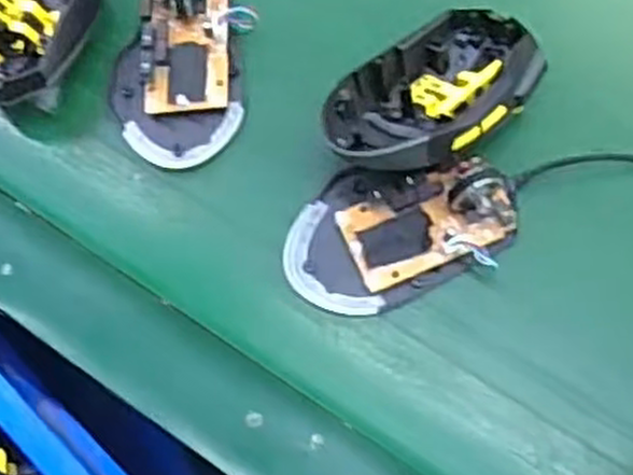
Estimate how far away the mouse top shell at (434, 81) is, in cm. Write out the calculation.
Opposite edges: (338, 155), (532, 34)
True size ≈ 11.2 cm
Size in pixels = √((532 - 338)² + (155 - 34)²) = 229 px
Focal length ≈ 820 px
Distance = focal length · true size / size in pixels = 820 · 11.2 / 229 = 40.1 cm
